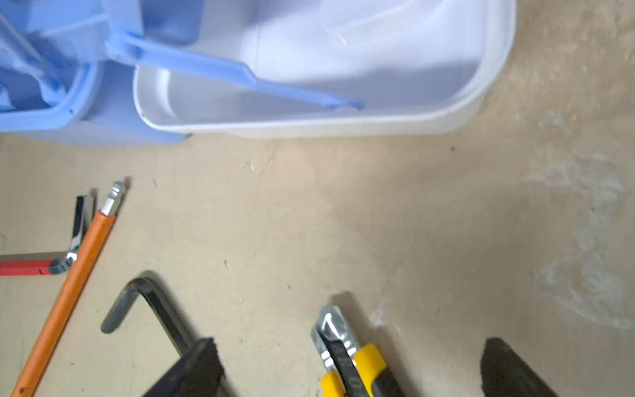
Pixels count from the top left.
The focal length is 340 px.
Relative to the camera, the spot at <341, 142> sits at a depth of 17.2 centimeters.
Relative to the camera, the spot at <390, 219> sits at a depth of 15.6 centimeters.
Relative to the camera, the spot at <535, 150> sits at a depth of 12.9 centimeters.
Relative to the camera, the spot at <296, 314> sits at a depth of 17.5 centimeters.
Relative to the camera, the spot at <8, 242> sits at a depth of 31.5 centimeters.
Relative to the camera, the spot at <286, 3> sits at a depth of 19.3 centimeters.
